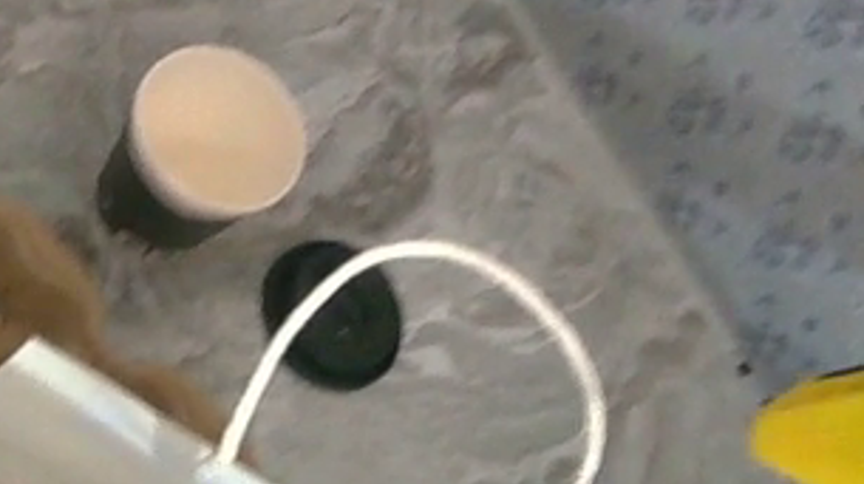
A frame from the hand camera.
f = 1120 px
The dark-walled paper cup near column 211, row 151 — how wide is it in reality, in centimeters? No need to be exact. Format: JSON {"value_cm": 9}
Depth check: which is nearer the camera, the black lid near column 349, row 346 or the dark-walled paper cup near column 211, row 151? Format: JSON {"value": "dark-walled paper cup"}
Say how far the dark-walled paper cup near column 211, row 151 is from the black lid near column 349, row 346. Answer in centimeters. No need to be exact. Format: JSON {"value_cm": 17}
